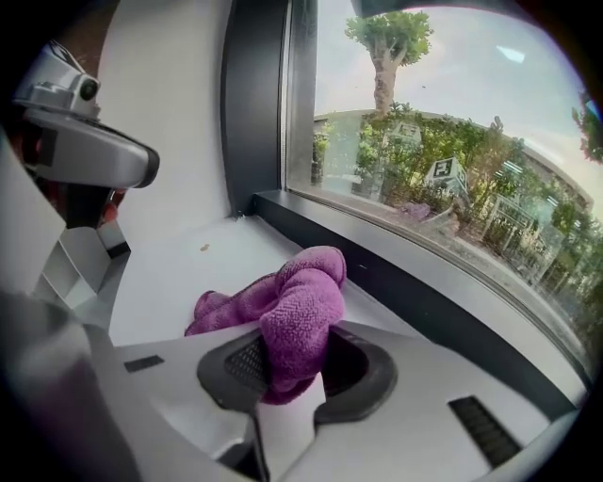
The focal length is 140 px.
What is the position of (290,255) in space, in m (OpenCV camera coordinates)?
(-0.015, 0.016, 0.207)

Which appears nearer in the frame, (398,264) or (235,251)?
(398,264)

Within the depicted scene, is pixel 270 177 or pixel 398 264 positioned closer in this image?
pixel 398 264

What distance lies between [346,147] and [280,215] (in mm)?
162

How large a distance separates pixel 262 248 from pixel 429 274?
0.712 ft

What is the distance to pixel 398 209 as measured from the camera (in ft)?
0.573

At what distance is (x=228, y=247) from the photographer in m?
0.225

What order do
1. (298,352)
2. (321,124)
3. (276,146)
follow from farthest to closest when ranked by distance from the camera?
(276,146) → (321,124) → (298,352)

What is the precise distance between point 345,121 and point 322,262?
238 millimetres

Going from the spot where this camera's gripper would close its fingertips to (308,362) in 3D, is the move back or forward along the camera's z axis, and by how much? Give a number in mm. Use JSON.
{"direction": "back", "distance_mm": 47}

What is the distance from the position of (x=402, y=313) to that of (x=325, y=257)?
0.102m

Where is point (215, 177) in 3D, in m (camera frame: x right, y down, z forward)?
(-0.182, -0.143, 0.259)

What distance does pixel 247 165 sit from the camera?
0.833ft

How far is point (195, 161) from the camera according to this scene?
0.219 m

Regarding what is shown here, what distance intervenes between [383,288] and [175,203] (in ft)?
1.238

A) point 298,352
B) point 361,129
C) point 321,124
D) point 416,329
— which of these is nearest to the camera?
point 298,352

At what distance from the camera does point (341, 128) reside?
0.198 m

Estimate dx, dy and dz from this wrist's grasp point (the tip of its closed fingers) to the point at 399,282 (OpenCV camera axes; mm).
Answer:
(98, -17, 8)

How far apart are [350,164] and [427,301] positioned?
0.719 ft

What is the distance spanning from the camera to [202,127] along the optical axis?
0.194 m

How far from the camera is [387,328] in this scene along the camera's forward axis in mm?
115

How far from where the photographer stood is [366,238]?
0.151 metres

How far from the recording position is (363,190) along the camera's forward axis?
20.9 centimetres

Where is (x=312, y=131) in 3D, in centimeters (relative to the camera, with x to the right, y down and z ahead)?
(2.2, -22.9, 24.3)

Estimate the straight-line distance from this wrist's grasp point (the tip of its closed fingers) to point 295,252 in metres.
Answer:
0.113

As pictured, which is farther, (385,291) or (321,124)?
(321,124)

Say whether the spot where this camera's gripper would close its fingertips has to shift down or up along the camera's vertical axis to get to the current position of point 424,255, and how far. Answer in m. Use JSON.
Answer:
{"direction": "up", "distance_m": 0.041}
